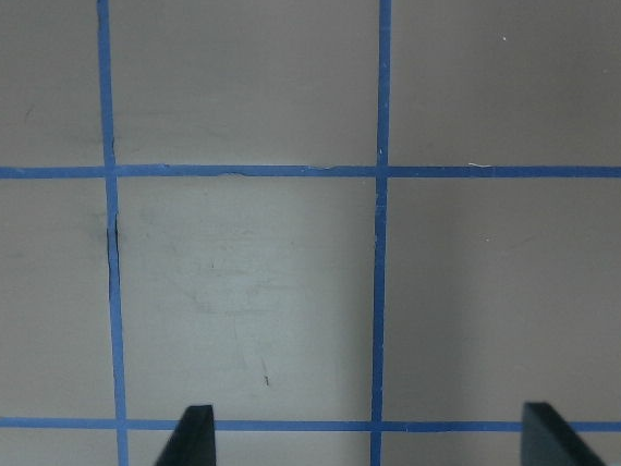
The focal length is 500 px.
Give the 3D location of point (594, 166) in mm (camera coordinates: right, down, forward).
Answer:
(250, -59, 436)

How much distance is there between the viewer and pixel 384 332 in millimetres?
462

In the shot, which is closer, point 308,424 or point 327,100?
point 327,100

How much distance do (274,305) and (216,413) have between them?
0.118m

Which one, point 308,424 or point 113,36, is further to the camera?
point 308,424

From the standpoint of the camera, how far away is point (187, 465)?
119 millimetres

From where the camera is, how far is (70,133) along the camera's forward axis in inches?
17.74

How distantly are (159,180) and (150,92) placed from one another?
0.077 metres

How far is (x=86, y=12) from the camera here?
0.437 meters

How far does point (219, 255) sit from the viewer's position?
459 mm

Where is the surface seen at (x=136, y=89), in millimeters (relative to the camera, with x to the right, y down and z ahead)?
(-151, -125, 444)

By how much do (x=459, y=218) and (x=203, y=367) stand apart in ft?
0.892

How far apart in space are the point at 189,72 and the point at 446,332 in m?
0.326

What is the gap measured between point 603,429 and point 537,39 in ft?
1.191

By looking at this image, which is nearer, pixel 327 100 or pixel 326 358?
pixel 327 100

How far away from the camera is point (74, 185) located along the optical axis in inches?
17.97

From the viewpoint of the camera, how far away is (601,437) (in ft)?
1.529

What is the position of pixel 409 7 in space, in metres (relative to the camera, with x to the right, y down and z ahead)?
(0.084, -0.192, 0.425)

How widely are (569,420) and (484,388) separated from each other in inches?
3.44

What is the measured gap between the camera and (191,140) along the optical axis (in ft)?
1.468

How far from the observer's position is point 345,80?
1.428 feet
